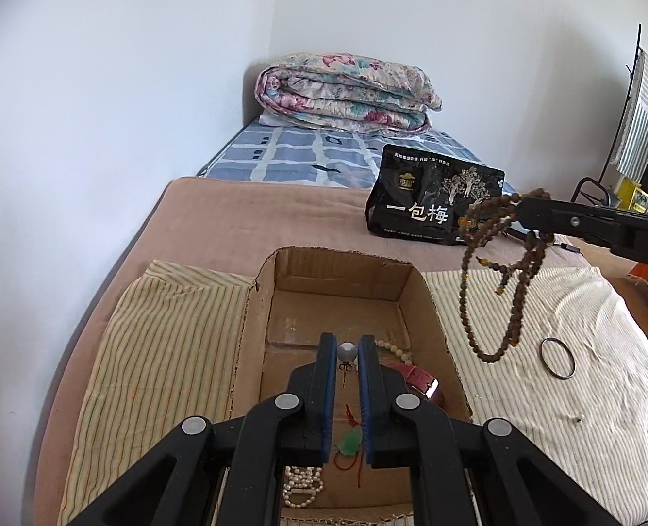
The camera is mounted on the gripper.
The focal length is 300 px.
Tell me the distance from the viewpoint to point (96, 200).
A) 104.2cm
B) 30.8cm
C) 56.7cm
B
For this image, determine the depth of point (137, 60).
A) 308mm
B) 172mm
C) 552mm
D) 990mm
A
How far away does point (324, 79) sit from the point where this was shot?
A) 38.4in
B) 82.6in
A
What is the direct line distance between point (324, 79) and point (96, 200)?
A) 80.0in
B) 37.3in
B
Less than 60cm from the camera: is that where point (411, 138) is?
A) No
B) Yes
A
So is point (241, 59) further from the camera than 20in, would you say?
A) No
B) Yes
B
